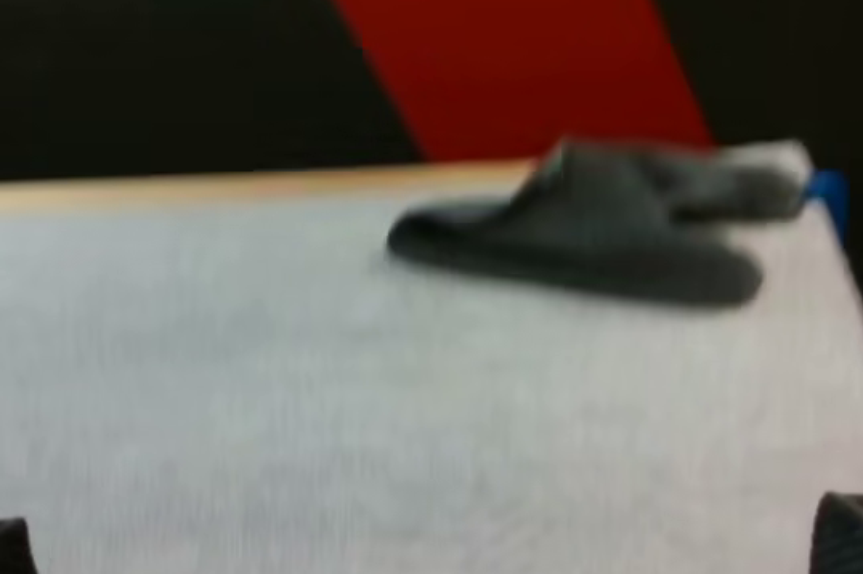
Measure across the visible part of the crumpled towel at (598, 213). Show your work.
Physical span ≈ 9.5 cm
Edges: (590, 293), (606, 143)
Span in the image = √((606 - 590)² + (293 - 143)²) = 151 px
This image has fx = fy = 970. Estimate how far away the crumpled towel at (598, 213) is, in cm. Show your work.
Distance from the camera = focal length × physical span / span in the image = 970 × 9.5 / 151 = 61.0 cm
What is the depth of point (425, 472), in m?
0.512
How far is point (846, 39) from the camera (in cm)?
98.9
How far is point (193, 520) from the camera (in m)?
0.511
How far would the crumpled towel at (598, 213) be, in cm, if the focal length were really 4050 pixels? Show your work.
Distance from the camera = focal length × physical span / span in the image = 4050 × 9.5 / 151 = 254.8 cm
